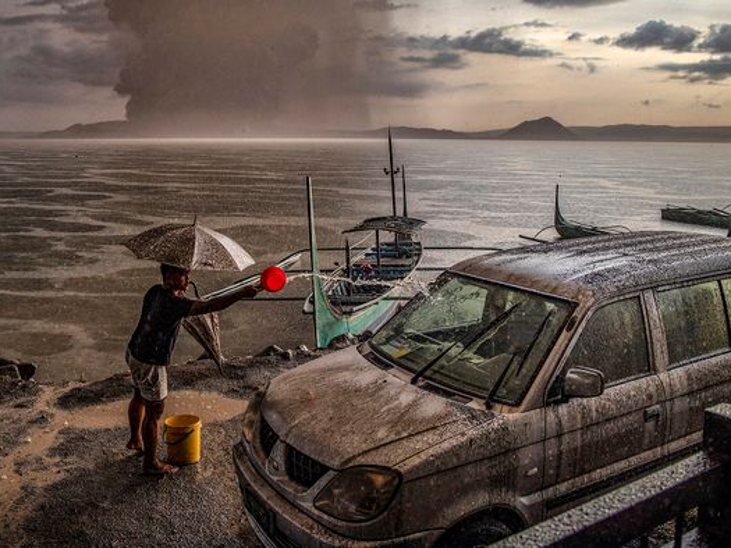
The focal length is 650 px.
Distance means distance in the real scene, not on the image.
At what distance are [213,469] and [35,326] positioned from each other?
50.2 feet

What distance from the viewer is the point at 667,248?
5296mm

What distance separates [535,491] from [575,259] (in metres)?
1.83

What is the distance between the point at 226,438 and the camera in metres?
6.83

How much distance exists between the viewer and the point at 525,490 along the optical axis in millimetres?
3933

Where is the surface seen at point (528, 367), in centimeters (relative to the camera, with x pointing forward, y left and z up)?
(416, -103, -60)

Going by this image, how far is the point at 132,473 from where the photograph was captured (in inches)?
236

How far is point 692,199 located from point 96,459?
79819mm

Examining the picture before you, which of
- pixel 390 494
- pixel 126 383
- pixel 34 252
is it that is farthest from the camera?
pixel 34 252

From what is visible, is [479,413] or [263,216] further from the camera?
[263,216]

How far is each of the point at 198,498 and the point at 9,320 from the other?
1675 cm

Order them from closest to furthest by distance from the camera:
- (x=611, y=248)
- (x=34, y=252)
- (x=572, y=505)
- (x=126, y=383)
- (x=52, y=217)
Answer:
(x=572, y=505), (x=611, y=248), (x=126, y=383), (x=34, y=252), (x=52, y=217)

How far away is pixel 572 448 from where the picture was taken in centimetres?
411

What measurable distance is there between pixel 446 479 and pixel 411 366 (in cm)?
111

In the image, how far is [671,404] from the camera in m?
4.57

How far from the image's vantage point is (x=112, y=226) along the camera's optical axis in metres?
41.8

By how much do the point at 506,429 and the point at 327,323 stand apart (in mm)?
9798

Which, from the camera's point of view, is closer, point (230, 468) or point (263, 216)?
point (230, 468)

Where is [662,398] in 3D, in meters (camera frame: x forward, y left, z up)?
(4.51, -2.01, -0.85)

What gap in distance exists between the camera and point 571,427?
4.09 metres

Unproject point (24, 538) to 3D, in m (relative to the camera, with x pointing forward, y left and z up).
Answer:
(4.92, 2.68, -2.08)

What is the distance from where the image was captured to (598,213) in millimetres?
60544

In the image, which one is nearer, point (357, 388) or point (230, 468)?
point (357, 388)
